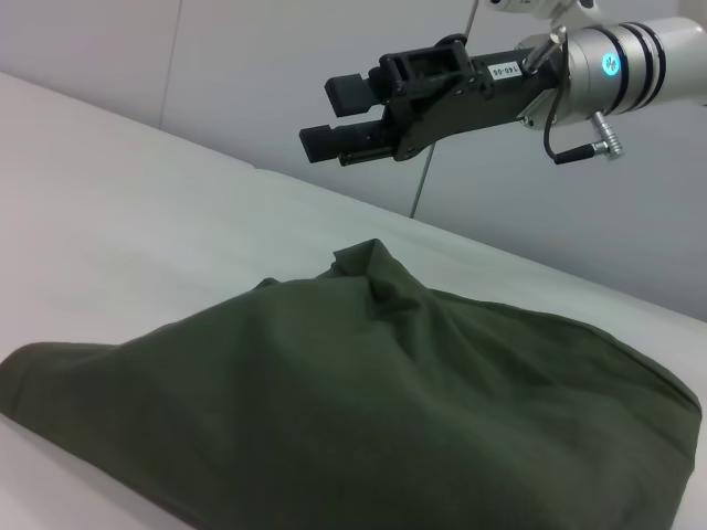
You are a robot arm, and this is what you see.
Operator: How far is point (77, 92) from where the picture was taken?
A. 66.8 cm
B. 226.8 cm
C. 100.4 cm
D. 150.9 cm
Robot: C
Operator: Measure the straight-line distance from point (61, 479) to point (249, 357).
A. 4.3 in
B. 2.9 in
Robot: B
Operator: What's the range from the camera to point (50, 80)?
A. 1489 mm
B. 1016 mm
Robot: B
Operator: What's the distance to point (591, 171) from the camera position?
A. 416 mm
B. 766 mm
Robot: B
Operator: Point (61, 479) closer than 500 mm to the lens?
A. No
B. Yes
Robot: B
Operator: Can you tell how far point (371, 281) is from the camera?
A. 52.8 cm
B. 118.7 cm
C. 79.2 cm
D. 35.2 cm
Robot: D
